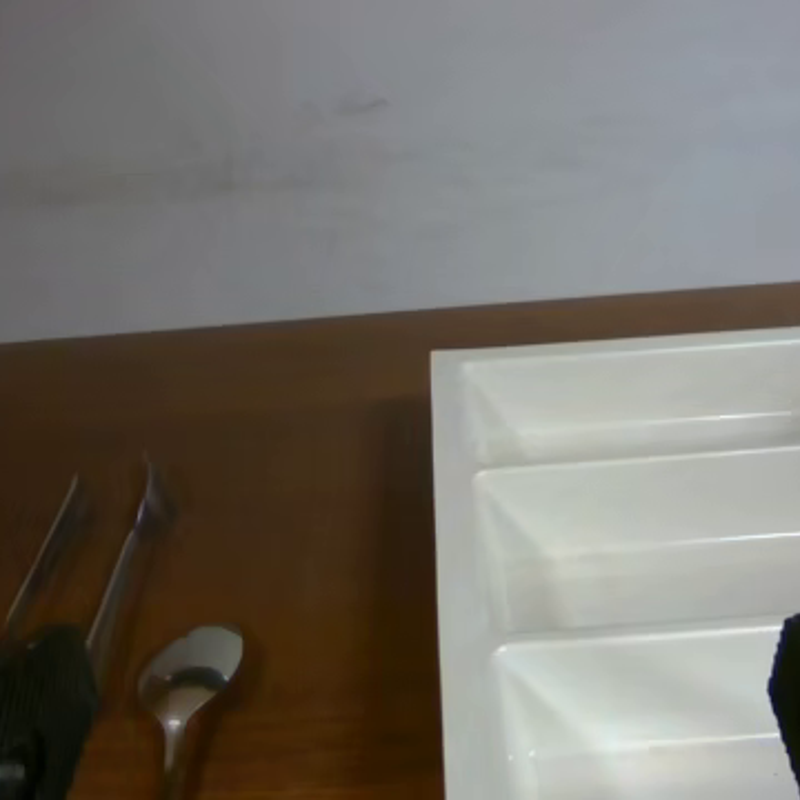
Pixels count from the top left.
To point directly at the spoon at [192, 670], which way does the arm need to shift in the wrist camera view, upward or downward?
down
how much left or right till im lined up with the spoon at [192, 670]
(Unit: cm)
left: 10cm
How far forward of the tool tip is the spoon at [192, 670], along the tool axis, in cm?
15cm
